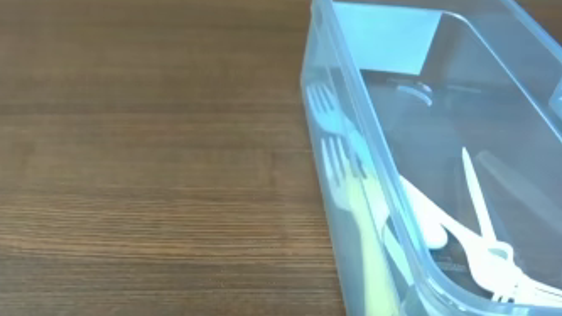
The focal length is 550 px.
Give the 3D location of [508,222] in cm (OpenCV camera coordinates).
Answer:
(14.0, 4.0, 37.0)

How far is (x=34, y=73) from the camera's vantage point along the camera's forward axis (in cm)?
41.7

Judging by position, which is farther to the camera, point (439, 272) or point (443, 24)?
point (443, 24)

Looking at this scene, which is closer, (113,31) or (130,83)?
(130,83)

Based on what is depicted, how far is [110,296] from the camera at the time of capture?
0.889 feet

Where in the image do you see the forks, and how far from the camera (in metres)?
(488, 240), 0.356 metres

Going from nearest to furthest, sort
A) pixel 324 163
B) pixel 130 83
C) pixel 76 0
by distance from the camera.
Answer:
1. pixel 324 163
2. pixel 130 83
3. pixel 76 0

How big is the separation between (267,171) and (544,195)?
0.165 metres

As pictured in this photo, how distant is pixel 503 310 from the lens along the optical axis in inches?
7.39

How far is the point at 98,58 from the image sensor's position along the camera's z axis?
448mm

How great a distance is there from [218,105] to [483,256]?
207 mm

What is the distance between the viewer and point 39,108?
381 mm

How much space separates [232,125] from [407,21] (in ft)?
0.536

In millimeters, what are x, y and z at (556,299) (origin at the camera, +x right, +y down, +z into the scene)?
(147, 77, 325)

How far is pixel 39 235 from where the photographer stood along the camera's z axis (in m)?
0.292

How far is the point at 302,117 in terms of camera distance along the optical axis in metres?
0.428

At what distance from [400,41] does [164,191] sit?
23.8 cm

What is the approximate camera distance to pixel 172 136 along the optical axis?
38.4cm
